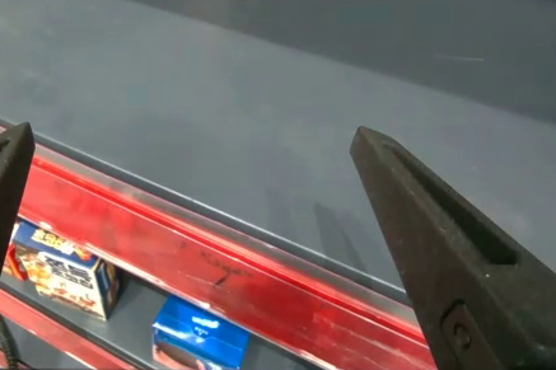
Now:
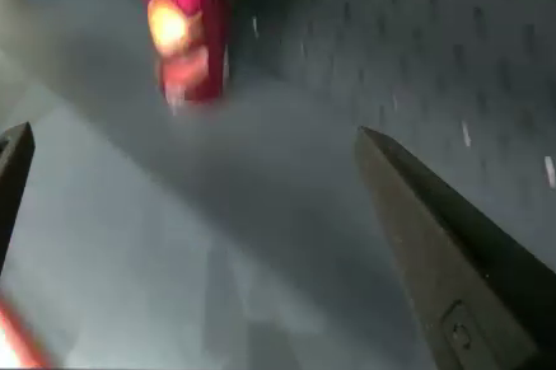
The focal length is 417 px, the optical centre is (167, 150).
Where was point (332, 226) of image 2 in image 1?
[400, 24]
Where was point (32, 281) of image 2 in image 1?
[73, 156]
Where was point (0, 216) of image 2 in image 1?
on the gripper
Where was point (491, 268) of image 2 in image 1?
on the gripper
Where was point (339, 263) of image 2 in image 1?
[428, 51]
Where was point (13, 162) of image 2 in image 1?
on the gripper
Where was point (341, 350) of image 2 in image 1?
[488, 119]
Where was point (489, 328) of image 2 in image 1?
on the gripper
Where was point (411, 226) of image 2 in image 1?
on the gripper
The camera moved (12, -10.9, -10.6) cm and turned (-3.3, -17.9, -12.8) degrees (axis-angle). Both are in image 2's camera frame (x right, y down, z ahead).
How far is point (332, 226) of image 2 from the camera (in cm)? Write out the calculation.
Same point in image 1: (400, 24)
Lens distortion: small
Without the rotation = (400, 24) rotated by (3.3, 17.9, 12.8) degrees = (659, 46)
Parallax in x = 659 - 332 = 327 px
Pixels from centre = 659 - 167 = 492 px
Depth = (focal length * move right - pixels from centre * move ahead) / parallax = (417 * 12 - 492 * (-10.6)) / 327 = (5004 - (-5215.2)) / 327 = 10219.2 / 327 = 31.3 cm
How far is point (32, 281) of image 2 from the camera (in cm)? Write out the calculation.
Same point in image 1: (73, 156)
Lens distortion: small
Without the rotation = (73, 156) rotated by (3.3, 17.9, 12.8) degrees = (208, 126)
Parallax in x = 208 - 32 = 176 px
Pixels from centre = 208 - 167 = 41 px
Depth = (focal length * move right - pixels from centre * move ahead) / parallax = (417 * 12 - 41 * (-10.6)) / 176 = (5004 - (-434.6)) / 176 = 5438.6 / 176 = 30.9 cm
